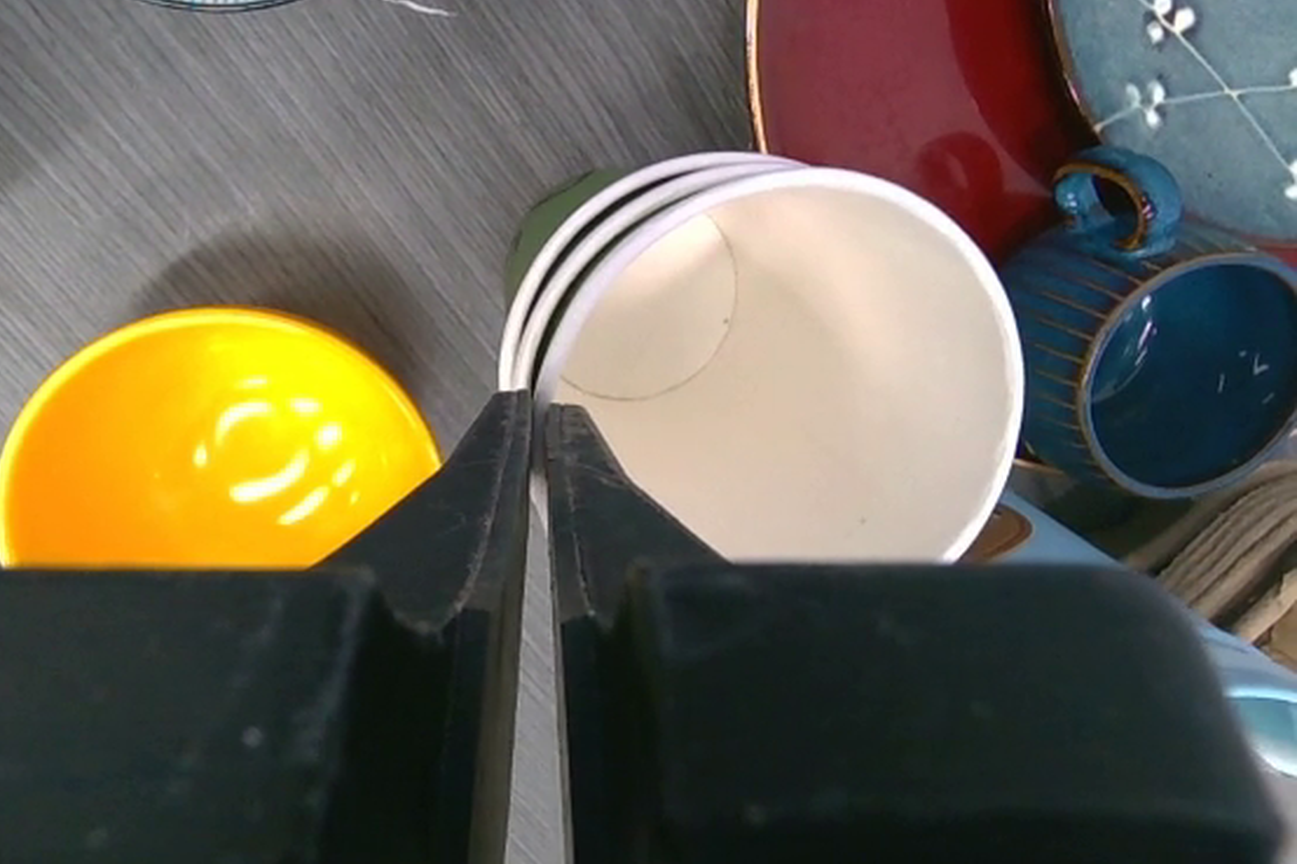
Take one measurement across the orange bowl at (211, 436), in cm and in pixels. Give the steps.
True size ≈ 10.0 cm
Opposite edges: (11, 435), (432, 439)
Size in the image = √((432 − 11)² + (439 − 435)²) = 421 px
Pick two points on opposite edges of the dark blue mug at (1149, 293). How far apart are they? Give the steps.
True size ≈ 9.9 cm
Opposite edges: (1149, 158), (1149, 495)
Size in the image = 495 − 158 = 337 px
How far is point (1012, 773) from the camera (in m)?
0.029
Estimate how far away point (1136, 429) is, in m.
0.296
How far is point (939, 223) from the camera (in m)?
0.153
